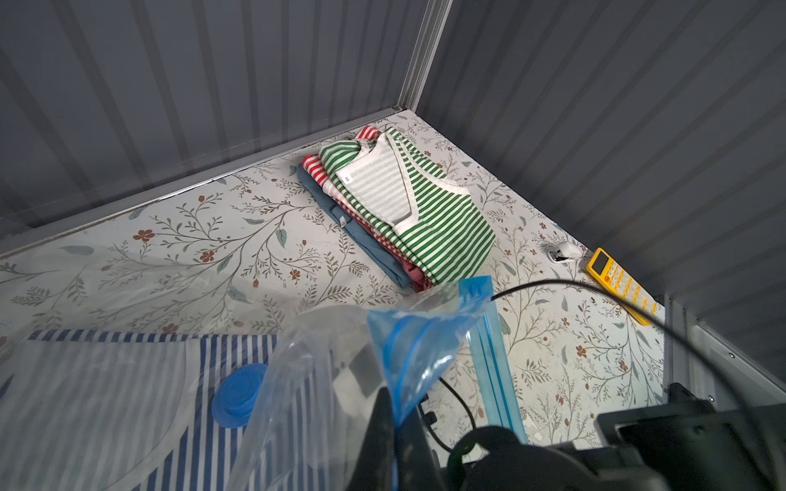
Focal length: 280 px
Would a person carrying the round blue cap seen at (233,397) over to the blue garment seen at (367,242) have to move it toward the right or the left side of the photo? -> right
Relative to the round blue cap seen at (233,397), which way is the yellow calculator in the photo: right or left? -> right
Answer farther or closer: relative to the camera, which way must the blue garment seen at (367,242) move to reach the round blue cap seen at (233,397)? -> closer
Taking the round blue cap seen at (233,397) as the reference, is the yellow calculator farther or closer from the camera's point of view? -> farther
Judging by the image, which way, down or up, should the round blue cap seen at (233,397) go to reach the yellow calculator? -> up
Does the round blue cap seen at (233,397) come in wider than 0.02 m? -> Yes
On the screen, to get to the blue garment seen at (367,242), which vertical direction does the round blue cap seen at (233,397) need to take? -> up
